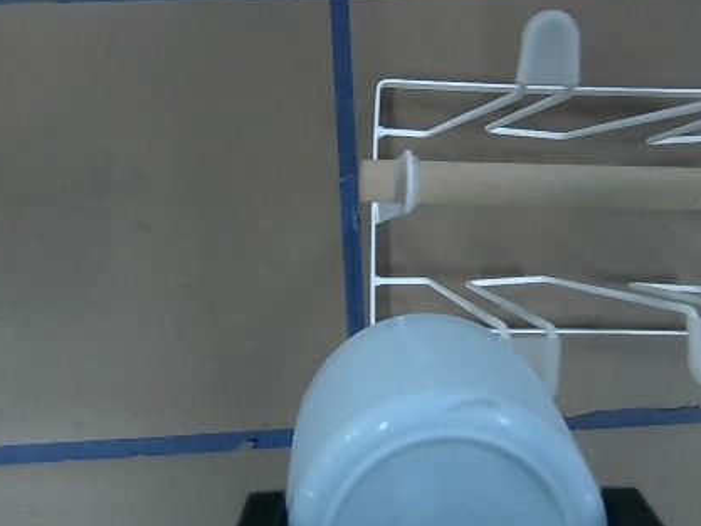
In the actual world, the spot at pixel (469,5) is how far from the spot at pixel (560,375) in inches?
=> Approx. 8.0 inches
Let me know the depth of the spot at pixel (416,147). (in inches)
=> Approx. 16.2 inches
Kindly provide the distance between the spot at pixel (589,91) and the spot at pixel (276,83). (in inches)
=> Approx. 6.5 inches
